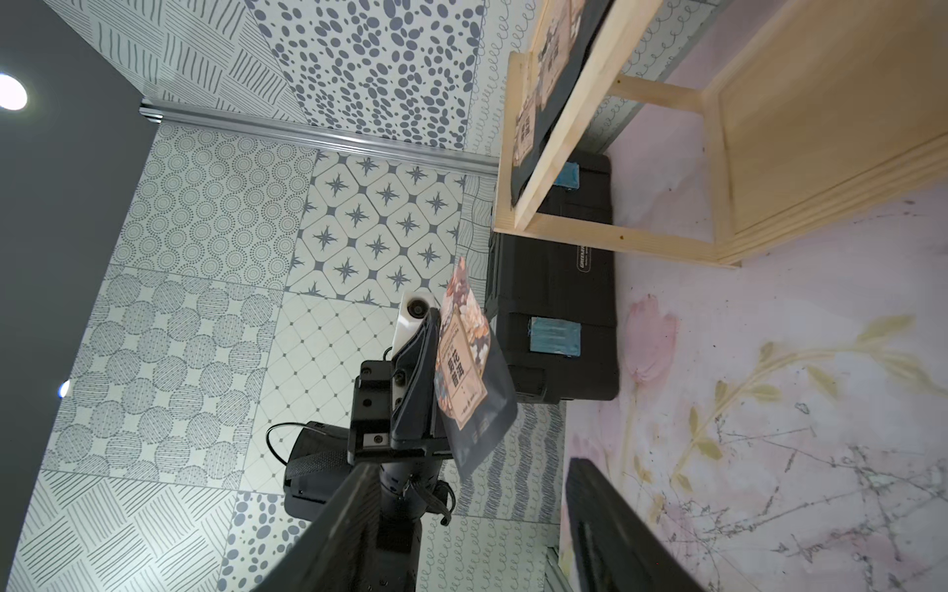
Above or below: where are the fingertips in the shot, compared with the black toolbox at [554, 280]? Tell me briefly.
In the shot, the fingertips are below the black toolbox at [554, 280].
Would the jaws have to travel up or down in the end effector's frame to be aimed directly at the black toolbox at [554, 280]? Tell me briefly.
It's down.
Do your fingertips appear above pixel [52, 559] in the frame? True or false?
True.
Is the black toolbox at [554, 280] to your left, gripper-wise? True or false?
False
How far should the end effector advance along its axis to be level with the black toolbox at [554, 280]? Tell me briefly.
Approx. 15.1 inches.
